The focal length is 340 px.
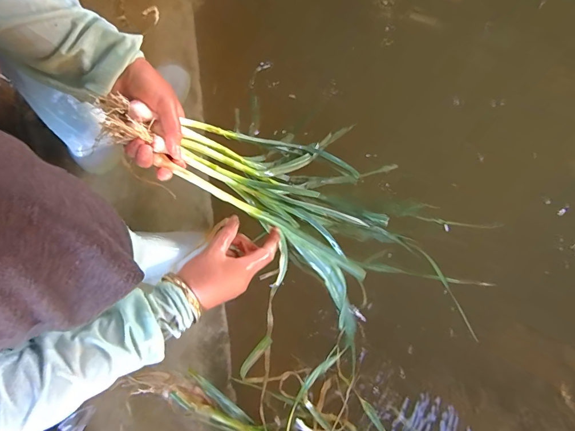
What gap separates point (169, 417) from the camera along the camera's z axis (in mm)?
507

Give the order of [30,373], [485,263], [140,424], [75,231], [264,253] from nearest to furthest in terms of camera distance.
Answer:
1. [75,231]
2. [30,373]
3. [264,253]
4. [140,424]
5. [485,263]

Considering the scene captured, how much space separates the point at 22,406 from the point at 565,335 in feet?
2.259

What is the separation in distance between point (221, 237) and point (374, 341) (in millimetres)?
379

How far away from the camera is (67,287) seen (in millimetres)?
227

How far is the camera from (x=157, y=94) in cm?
36.5

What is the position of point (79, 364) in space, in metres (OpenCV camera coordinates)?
(-0.184, 0.132, 0.296)

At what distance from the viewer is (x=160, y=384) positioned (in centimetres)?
47.4

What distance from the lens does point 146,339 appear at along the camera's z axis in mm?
326

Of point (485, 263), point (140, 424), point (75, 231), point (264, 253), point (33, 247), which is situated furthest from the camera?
point (485, 263)

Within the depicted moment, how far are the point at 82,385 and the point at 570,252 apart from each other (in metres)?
0.687

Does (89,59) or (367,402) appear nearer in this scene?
(89,59)

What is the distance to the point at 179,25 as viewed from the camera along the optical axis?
0.677 meters

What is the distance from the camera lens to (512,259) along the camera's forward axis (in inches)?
22.23

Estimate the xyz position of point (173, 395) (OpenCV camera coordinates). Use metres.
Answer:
(-0.159, 0.251, 0.471)

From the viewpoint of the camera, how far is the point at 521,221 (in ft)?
1.871

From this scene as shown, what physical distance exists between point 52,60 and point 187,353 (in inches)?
16.48

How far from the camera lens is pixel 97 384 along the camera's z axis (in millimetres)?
316

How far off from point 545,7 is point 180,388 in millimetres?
1219

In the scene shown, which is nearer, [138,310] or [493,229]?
[138,310]

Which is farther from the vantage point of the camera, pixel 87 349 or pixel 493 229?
pixel 493 229

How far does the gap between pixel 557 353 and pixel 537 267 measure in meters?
0.130

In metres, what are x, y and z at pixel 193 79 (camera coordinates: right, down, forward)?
(-0.176, -0.252, 0.630)
